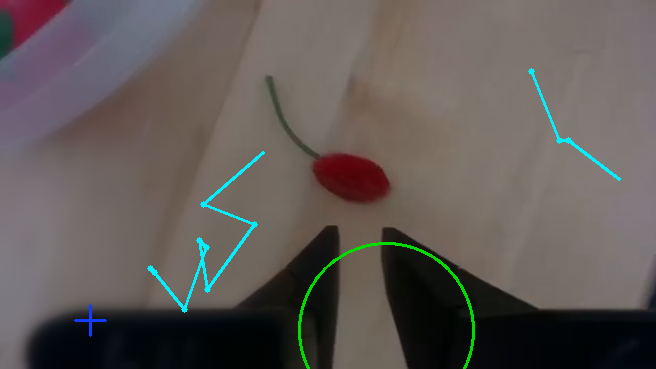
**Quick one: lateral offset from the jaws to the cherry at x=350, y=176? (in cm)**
Left 0.2 cm.

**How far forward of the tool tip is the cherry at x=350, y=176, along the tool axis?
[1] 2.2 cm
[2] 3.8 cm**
2

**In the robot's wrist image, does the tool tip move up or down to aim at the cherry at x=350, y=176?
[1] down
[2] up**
2

